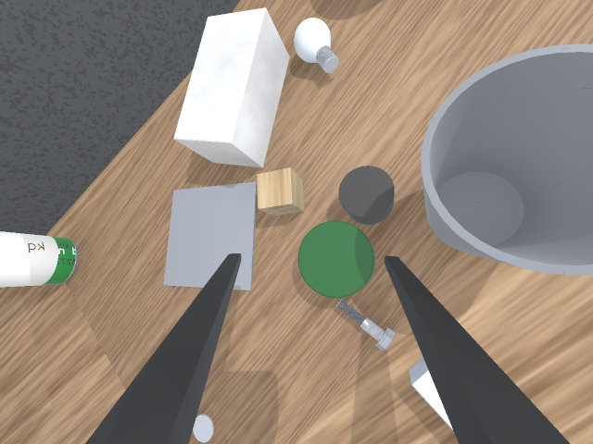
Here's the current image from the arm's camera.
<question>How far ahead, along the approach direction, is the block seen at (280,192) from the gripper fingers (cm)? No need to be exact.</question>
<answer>around 5 centimetres</answer>
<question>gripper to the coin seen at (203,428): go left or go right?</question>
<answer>left</answer>
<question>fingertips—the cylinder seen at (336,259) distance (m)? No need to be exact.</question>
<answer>around 0.02 metres</answer>
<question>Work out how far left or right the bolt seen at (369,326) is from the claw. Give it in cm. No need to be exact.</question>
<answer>right by 4 centimetres</answer>
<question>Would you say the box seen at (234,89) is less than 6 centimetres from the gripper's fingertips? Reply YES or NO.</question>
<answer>NO</answer>
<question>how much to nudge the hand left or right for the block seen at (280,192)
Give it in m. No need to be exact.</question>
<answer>left by 0.02 metres</answer>
